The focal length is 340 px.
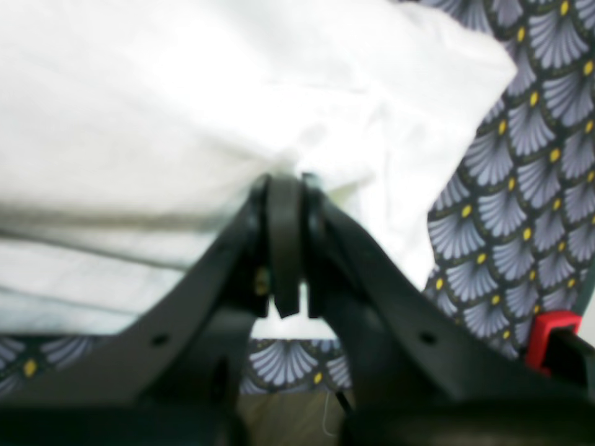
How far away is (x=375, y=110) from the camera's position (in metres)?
0.121

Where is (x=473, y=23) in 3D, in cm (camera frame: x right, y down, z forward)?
(7.1, -8.0, 13.5)

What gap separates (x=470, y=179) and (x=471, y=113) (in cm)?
3.6

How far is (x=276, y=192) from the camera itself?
0.325 feet

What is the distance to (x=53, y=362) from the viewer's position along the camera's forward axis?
127mm

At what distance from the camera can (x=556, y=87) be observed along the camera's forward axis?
0.510 feet

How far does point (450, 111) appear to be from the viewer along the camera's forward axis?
127 millimetres

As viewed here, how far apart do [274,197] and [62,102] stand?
0.073 meters

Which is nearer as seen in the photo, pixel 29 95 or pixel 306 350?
pixel 29 95

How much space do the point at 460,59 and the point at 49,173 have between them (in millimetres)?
145

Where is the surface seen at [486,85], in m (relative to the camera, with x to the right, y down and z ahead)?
(0.071, -0.052, 0.128)

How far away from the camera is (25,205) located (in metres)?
0.109

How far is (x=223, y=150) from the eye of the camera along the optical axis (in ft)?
0.379

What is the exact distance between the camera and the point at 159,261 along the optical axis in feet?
0.417

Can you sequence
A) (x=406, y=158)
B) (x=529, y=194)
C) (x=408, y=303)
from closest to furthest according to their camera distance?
1. (x=408, y=303)
2. (x=406, y=158)
3. (x=529, y=194)

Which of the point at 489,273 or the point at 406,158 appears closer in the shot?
the point at 406,158

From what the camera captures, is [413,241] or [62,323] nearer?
[62,323]

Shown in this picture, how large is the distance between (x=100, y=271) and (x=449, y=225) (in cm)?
15.0

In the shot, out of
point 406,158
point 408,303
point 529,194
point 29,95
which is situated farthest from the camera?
point 529,194

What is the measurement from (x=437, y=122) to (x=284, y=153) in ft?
0.193

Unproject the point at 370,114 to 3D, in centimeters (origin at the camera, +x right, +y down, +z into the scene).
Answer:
(2.6, -3.9, 12.1)

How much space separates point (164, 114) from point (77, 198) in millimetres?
40

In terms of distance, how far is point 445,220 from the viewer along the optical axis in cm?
16.0
